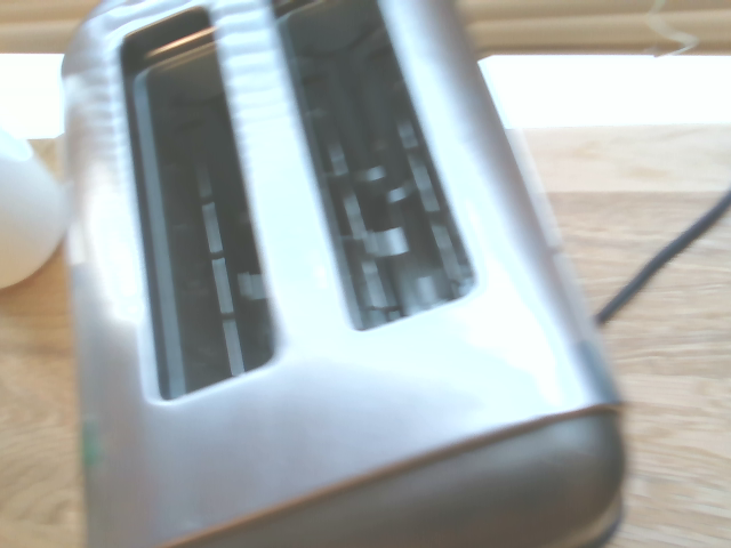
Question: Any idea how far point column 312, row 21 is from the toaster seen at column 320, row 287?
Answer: approximately 5.0 inches

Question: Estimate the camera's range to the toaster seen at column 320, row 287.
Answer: approximately 7.5 inches

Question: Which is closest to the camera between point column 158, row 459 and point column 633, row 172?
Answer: point column 158, row 459

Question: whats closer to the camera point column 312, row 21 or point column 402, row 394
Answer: point column 402, row 394

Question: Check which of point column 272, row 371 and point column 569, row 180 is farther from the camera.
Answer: point column 569, row 180

